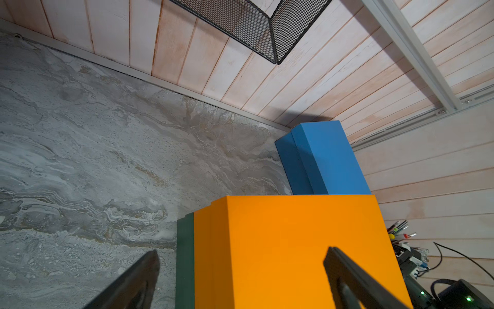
Input: How far forward along the tool axis does the orange box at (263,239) sit relative to the gripper's fingertips? (in meters)
Output: 0.061 m.
Input: Please report the left/right offset of the orange box from the gripper. (in meters)
Output: 0.020 m right.
